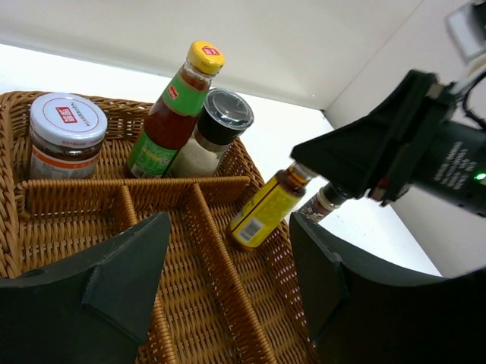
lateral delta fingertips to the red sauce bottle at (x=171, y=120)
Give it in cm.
left by 6.2 cm
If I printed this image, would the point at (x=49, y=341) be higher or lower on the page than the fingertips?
lower
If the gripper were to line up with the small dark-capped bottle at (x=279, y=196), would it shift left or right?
right
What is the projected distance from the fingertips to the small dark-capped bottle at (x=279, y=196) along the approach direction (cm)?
10.8 cm
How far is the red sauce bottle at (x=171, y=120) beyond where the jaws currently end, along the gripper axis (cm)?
15.8 cm
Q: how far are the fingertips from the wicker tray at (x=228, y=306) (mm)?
192 mm
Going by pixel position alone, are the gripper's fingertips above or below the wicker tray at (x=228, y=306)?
above
